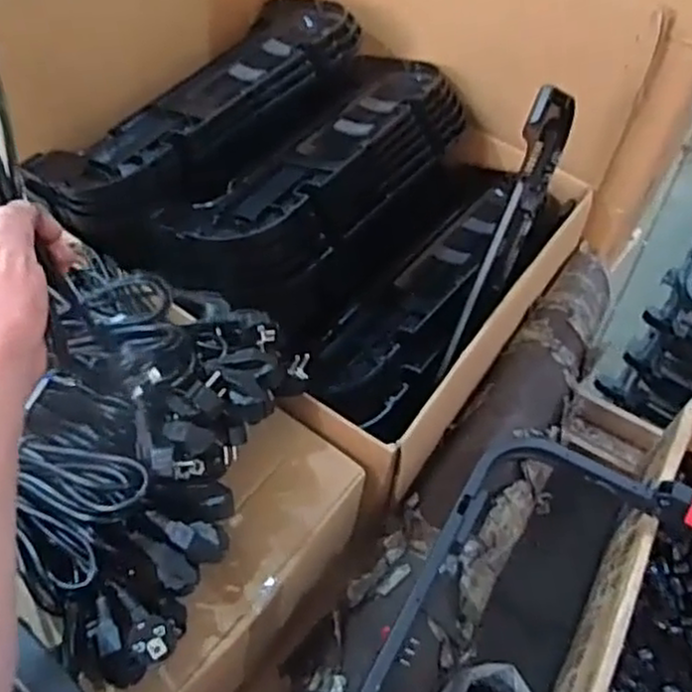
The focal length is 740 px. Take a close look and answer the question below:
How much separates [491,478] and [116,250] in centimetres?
49.8

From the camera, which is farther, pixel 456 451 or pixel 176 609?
pixel 456 451

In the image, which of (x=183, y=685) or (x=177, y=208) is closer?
(x=183, y=685)

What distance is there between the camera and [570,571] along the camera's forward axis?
3.281 feet

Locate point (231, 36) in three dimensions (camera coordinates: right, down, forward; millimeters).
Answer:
(-171, -462, 1102)

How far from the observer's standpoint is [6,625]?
430 mm

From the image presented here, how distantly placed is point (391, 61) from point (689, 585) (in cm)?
82.7

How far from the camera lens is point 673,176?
2.558 metres

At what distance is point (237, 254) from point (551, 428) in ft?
1.389

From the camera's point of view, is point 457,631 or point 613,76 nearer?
point 457,631

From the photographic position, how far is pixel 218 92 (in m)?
0.927

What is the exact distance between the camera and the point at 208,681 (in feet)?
2.143

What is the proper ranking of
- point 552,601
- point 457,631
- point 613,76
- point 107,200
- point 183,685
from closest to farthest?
point 183,685, point 457,631, point 107,200, point 613,76, point 552,601

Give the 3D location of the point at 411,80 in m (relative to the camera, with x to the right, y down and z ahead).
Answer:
(0.090, -0.366, 1.020)

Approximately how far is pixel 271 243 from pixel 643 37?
1.638 ft

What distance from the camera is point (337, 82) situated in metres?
1.077

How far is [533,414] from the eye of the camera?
88.8 cm

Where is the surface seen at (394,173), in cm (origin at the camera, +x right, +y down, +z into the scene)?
(6.1, -21.6, 92.4)

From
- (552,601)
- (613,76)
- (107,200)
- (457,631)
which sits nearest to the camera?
(457,631)

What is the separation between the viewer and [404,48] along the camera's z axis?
106.4 cm

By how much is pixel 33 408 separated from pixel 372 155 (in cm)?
47.4

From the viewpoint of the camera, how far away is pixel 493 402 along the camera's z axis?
35.60 inches

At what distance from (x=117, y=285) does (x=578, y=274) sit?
61.1 cm
